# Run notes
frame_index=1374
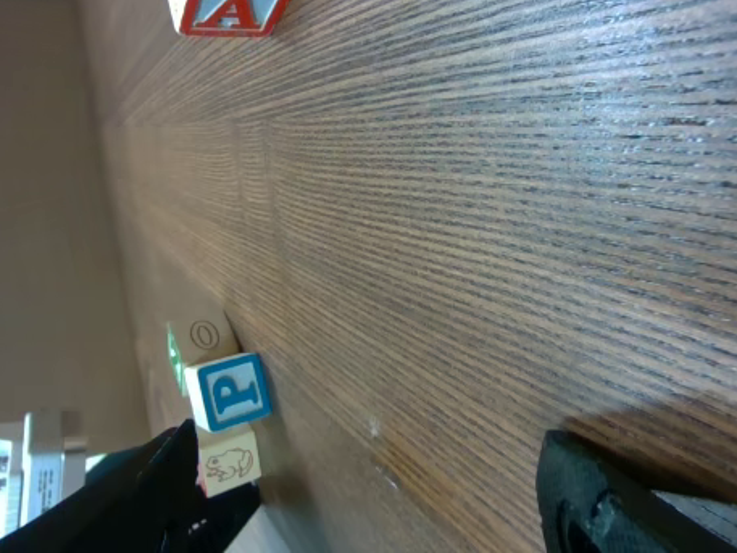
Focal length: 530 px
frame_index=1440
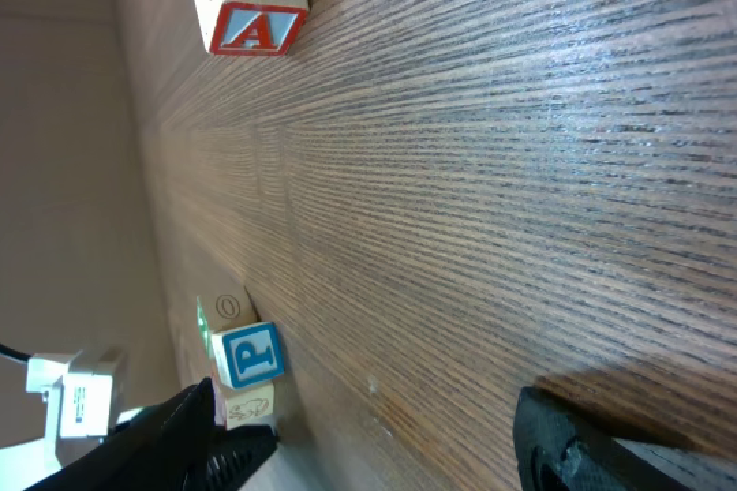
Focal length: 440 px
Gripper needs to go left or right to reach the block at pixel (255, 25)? Left
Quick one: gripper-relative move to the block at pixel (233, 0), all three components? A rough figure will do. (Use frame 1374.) Left: 39 millimeters / up: 77 millimeters / forward: 90 millimeters
